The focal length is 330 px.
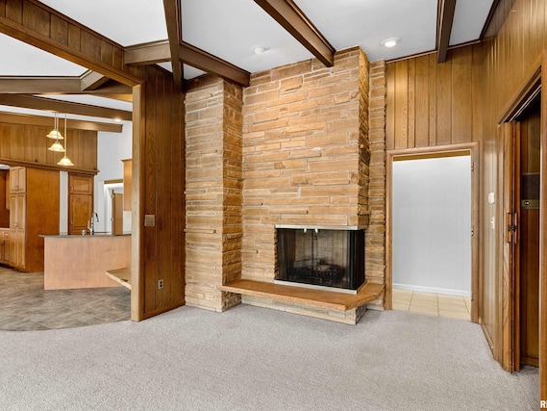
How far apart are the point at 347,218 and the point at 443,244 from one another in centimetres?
224

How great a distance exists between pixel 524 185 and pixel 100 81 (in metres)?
4.12

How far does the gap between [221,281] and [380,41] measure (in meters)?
2.98

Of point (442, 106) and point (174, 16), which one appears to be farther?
point (442, 106)

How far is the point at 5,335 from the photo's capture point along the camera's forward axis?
9.64ft

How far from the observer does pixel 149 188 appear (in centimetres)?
353

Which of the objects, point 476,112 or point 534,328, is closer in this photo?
point 534,328

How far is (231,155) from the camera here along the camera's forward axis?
153 inches

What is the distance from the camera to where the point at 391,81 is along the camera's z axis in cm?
377

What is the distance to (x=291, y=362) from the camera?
2517 millimetres

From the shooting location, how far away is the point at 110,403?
1.95 metres

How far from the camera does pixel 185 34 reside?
3025 mm

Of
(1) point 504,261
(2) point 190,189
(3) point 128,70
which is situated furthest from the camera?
(2) point 190,189

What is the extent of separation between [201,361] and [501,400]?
198cm

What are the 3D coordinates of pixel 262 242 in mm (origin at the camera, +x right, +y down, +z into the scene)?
(-128, 434, 3933)

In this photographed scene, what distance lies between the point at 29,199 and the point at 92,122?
1938mm

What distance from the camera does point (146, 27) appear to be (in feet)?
9.34

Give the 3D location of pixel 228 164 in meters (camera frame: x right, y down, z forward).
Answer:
(-0.53, -0.48, 3.83)

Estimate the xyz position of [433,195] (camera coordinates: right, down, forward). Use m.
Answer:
(2.31, -0.14, 4.89)

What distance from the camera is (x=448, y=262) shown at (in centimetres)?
477

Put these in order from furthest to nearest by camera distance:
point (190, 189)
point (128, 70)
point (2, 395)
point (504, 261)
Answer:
1. point (190, 189)
2. point (128, 70)
3. point (504, 261)
4. point (2, 395)

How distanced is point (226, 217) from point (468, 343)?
261 cm

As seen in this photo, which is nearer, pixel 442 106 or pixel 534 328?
pixel 534 328
